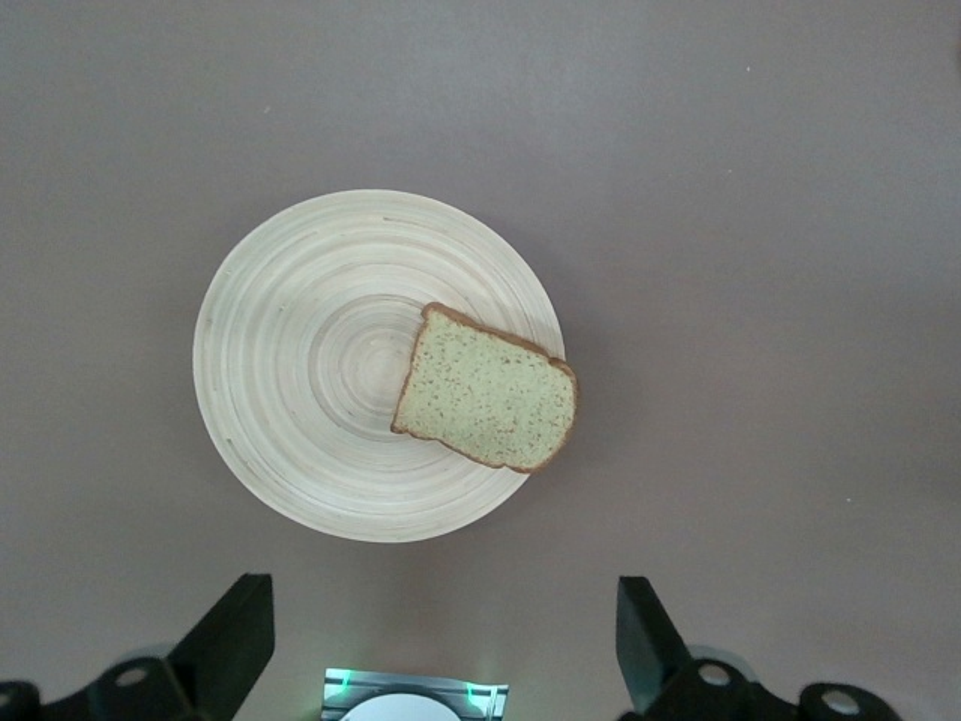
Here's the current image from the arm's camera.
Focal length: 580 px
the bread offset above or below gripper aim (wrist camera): Up by 1.6 centimeters.
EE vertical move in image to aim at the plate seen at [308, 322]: Up.
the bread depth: 47.0 centimeters.
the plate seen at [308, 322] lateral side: Left.
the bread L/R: Right.
